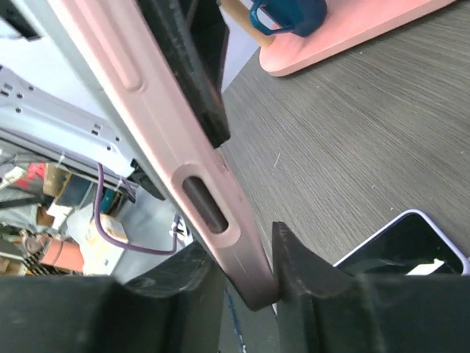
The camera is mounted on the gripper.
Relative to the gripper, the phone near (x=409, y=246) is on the right.
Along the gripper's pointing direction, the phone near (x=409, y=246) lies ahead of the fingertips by 52 millimeters.
